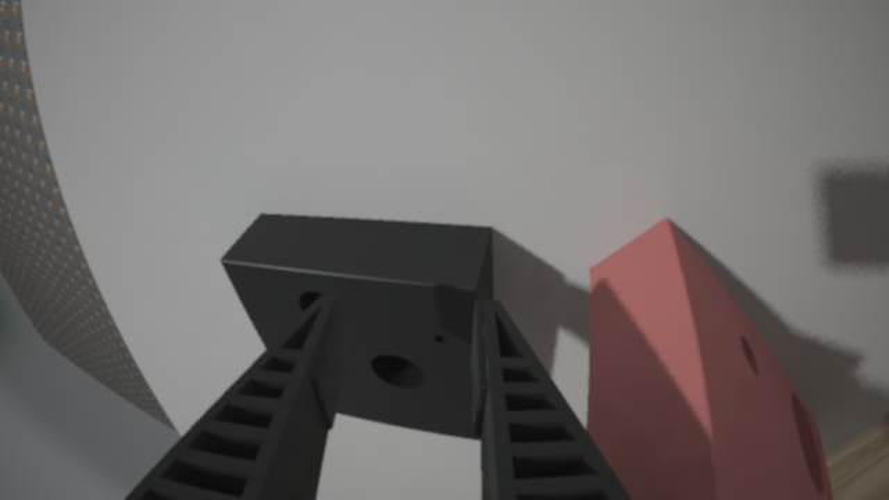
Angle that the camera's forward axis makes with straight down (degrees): 41
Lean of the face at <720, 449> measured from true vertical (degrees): 0
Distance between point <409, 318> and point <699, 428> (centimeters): 9.2
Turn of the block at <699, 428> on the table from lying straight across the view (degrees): 38
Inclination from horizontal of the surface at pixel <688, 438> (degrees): 90
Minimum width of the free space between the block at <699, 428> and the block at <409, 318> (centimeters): 3.4
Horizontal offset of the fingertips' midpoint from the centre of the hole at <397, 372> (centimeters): 5.6
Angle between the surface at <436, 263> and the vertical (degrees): 0
